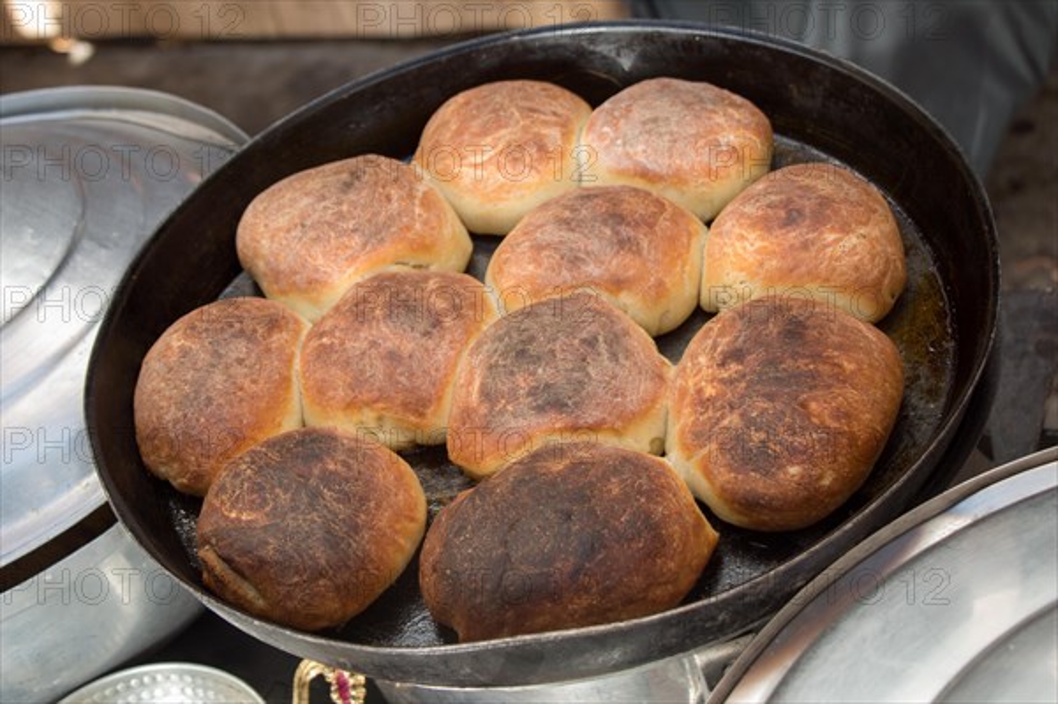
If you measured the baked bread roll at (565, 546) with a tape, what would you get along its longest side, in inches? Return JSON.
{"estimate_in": 4.0}
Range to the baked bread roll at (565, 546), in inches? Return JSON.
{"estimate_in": 22.2}
